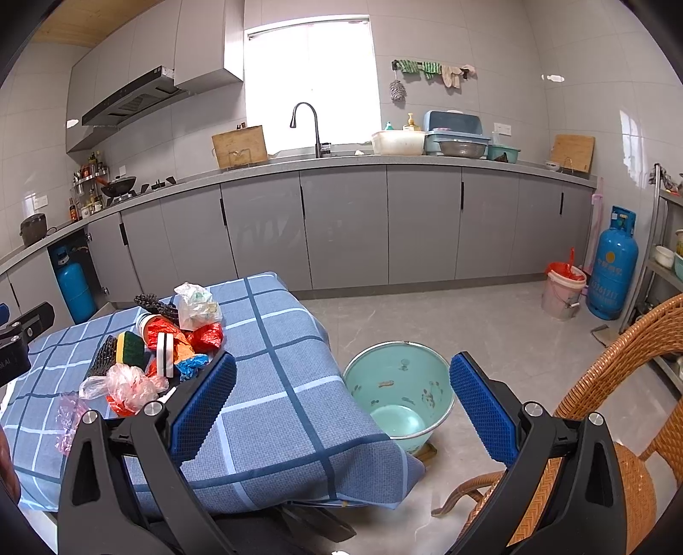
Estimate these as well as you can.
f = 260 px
[request] Depth estimate for pixel x=128, y=358, please.
[reply] Looking through the camera, pixel x=128, y=358 is about 0.33 meters away.
[request] Who's farther from the camera here, pixel x=448, y=181 or pixel x=271, y=281?
[reply] Between pixel x=448, y=181 and pixel x=271, y=281, the more distant from the lens is pixel x=448, y=181.
[request] closer to camera: pixel x=512, y=216 or the green bucket @ x=399, y=395?
[reply] Of pixel x=512, y=216 and the green bucket @ x=399, y=395, the shallower in depth is the green bucket @ x=399, y=395.
[request] What is the depth value of pixel x=345, y=330?
[reply] Pixel x=345, y=330 sits 1.26 meters from the camera.
